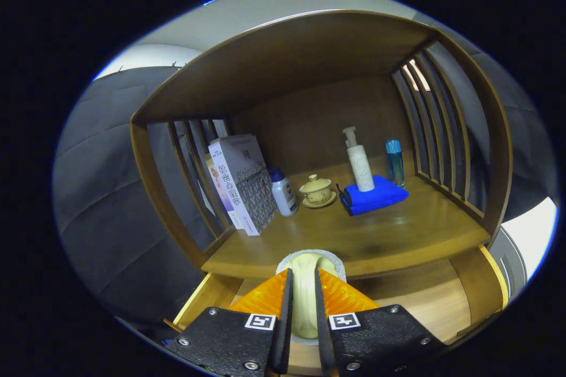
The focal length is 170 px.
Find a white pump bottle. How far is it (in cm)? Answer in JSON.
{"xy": [359, 161], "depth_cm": 39.1}
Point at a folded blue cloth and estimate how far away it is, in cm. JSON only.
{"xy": [374, 196], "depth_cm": 35.3}
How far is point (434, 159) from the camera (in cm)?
30.6
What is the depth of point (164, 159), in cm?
67.1
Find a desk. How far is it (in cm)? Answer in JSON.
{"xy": [382, 238], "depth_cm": 25.2}
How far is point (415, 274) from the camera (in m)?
0.25
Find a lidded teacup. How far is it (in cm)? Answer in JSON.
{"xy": [317, 191], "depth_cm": 39.7}
